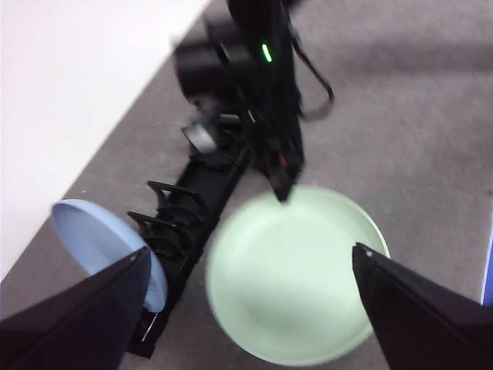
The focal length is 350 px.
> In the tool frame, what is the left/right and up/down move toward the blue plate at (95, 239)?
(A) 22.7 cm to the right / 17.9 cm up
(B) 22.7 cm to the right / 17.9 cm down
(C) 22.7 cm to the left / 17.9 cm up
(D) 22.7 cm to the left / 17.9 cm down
(D)
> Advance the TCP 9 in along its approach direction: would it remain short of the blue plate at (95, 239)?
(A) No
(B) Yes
(B)
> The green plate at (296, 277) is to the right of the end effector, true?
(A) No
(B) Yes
(B)
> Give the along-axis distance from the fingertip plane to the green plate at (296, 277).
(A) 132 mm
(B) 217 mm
(B)
